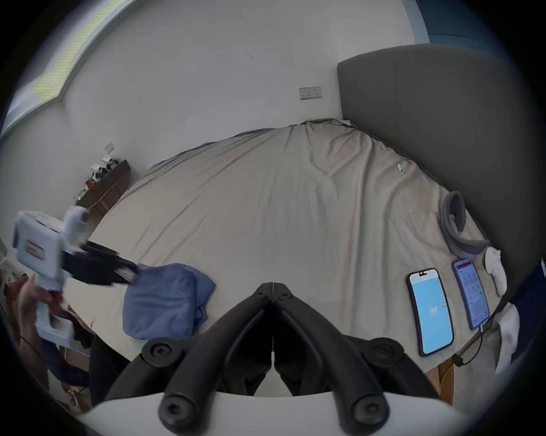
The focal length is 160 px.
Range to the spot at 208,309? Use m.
0.262m

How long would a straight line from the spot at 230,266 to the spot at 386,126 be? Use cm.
90.1cm

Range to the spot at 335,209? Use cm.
39.1cm

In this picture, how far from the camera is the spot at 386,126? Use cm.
58.7cm

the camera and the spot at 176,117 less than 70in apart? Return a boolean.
true

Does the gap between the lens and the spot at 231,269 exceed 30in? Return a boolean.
false

